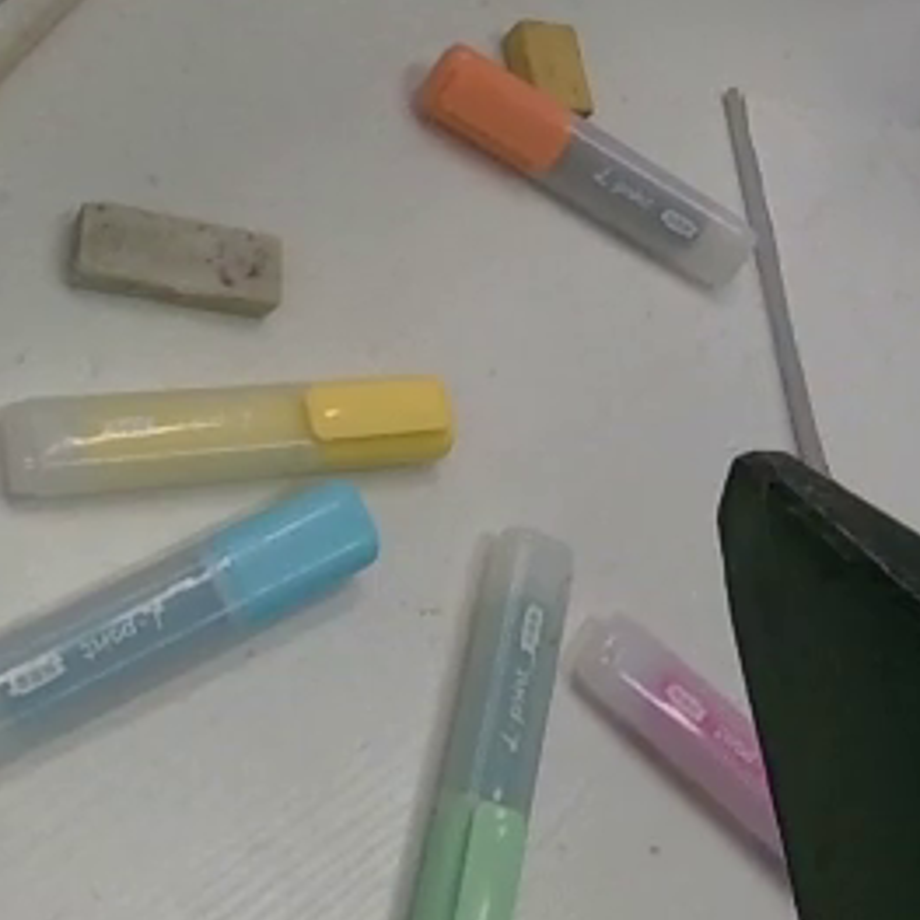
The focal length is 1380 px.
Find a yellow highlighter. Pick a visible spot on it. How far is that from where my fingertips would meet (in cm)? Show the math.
Where the fingertips would meet: pixel (340, 480), depth ≈ 14.9 cm
Yellow highlighter: pixel (225, 435), depth ≈ 33.8 cm
Ahead = object depth − fingertip depth = 33.8 − 14.9 = 18.9 cm
Right of the fingertips ≈ -3.5 cm
Down from the fingertips ≈ 1.0 cm
Distance = √(ahead² + right² + down²) = √(18.9² + (-3.5)² + 1.0²) = 19.2 cm
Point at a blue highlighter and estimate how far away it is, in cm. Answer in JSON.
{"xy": [145, 631], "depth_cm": 31.0}
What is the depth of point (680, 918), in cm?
35.5
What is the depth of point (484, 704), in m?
0.344
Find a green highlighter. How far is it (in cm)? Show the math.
Position in the image: (487, 771)
Edges: (442, 763), (535, 781)
Span in the image = √((535 − 442)² + (781 − 763)²) = 95 px
Real span ≈ 2.3 cm
Depth = focal length × real span / span in the image = 1380 × 2.3 / 95 = 33.4 cm
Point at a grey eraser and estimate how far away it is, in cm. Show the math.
Position in the image: (176, 260)
Edges: (66, 239), (280, 278)
Span in the image = √((280 − 66)² + (278 − 239)²) = 218 px
Real span ≈ 5.6 cm
Depth = focal length × real span / span in the image = 1380 × 5.6 / 218 = 35.4 cm
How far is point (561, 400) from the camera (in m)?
0.403
